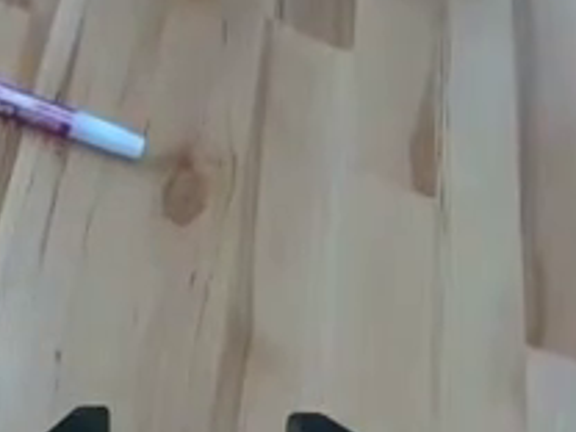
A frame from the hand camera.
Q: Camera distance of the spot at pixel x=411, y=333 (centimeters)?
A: Roughly 36.4 cm.
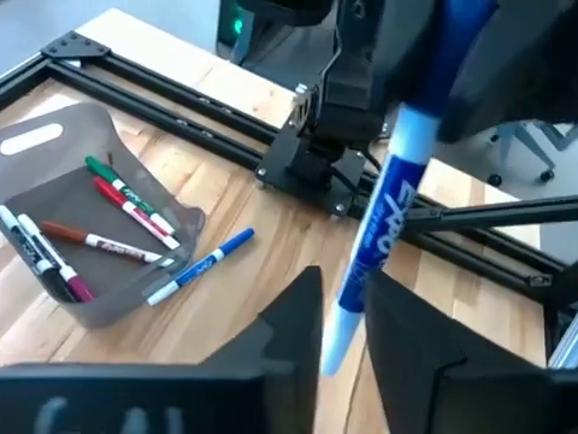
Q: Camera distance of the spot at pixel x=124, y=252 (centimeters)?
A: Roughly 40.3 cm.
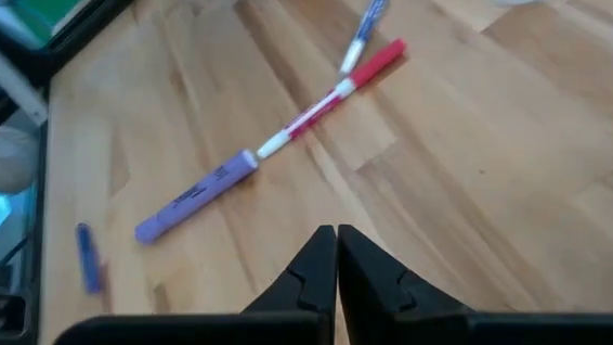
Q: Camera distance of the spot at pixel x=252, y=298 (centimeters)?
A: Roughly 23.3 cm.
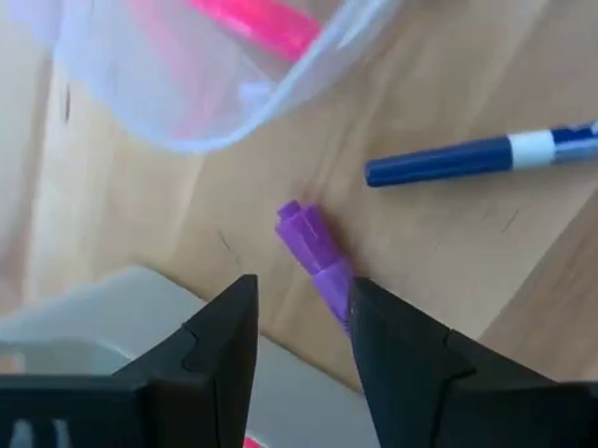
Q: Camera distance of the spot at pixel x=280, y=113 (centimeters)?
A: Roughly 15.6 cm.
